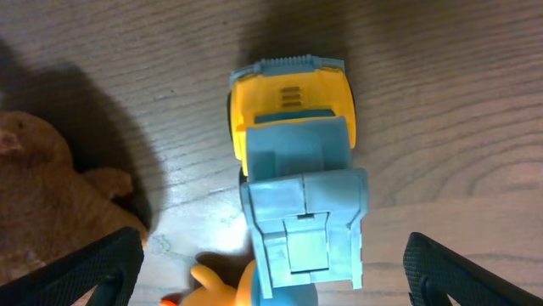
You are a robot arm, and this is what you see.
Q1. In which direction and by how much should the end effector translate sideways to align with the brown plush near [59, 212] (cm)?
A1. left by 10.4 cm

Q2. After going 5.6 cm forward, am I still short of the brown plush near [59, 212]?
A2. no

